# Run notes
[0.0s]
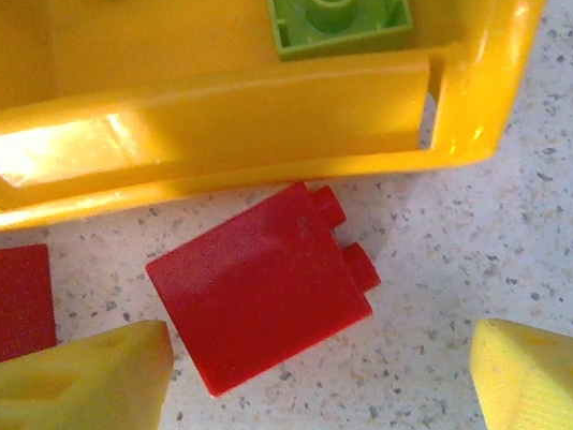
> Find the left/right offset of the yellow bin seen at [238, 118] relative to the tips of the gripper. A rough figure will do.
left: 16 millimeters
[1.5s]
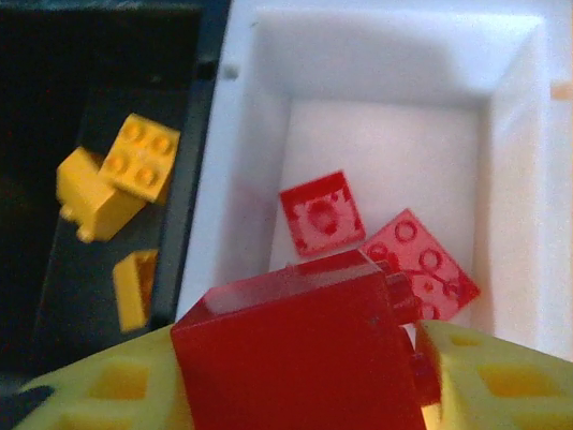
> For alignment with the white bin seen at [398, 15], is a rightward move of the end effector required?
yes
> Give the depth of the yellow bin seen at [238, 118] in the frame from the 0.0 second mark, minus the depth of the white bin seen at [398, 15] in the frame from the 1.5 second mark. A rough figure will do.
-70 millimeters
